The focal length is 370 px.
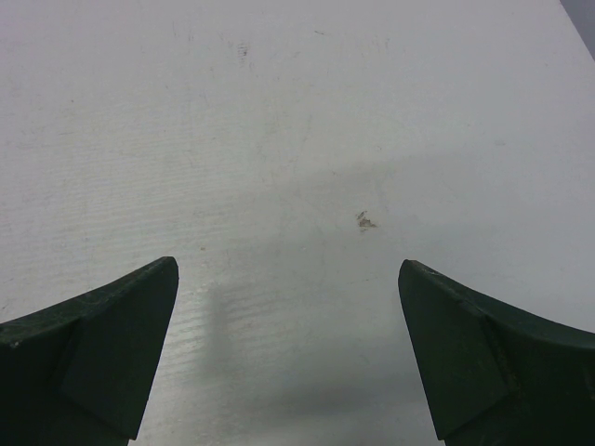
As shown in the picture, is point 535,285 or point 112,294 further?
point 535,285

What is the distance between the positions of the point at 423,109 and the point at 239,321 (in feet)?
0.559

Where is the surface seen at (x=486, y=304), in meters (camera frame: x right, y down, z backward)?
(0.050, 0.022, -0.095)

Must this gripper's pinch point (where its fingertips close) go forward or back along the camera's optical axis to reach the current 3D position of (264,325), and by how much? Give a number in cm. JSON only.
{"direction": "forward", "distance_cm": 3.5}

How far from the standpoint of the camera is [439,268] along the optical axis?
0.644ft

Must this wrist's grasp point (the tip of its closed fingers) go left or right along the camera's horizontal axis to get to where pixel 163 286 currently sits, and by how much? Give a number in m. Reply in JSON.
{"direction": "left", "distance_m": 0.045}

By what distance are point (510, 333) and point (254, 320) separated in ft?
0.430

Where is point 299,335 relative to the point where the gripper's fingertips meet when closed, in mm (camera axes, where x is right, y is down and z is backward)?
(5, 39, -34)

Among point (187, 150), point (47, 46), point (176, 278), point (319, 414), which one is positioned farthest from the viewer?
point (47, 46)

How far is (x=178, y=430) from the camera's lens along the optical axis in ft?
0.550

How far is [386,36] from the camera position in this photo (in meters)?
0.252

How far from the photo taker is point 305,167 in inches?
8.49

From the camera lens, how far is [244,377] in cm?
17.6

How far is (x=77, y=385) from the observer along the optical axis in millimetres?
80

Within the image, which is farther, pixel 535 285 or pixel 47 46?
pixel 47 46

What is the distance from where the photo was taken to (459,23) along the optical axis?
25.8 centimetres

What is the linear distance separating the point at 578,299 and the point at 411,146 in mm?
122

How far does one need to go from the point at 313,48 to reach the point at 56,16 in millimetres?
182

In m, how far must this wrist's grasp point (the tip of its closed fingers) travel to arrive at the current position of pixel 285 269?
0.046

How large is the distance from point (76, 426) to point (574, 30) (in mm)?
355

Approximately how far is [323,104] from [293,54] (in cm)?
4.5

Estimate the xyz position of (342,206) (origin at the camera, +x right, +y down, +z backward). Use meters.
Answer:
(0.027, -0.008, -0.208)

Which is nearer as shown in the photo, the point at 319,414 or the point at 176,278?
the point at 176,278

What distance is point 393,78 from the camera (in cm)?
24.0

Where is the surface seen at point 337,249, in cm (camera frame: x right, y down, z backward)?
(2.2, 1.5, -19.9)

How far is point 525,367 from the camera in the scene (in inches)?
2.74

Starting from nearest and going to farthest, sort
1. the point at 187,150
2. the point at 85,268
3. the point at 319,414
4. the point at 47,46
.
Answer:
the point at 319,414 < the point at 85,268 < the point at 187,150 < the point at 47,46
